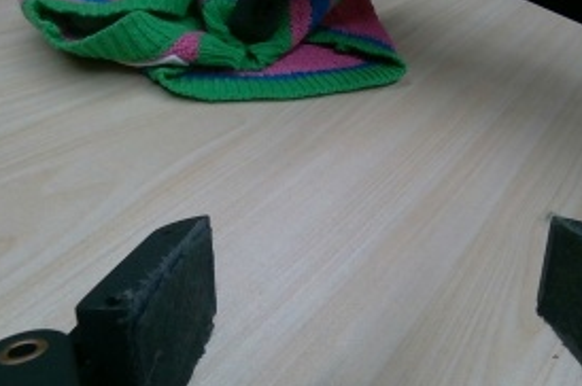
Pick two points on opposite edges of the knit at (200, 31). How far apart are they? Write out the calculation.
Actual size ≈ 19.8 cm
Endpoints: (39, 31), (385, 31)
Size in pixels = 385 - 39 = 346 px
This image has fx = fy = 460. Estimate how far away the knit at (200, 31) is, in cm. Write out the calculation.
Depth = focal length × actual size / size in pixels = 460 × 19.8 / 346 = 26.3 cm
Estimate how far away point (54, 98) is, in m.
0.219
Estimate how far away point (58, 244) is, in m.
0.167
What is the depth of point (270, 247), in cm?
18.5
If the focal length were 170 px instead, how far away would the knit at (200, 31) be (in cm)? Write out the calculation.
Depth = focal length × actual size / size in pixels = 170 × 19.8 / 346 = 9.7 cm
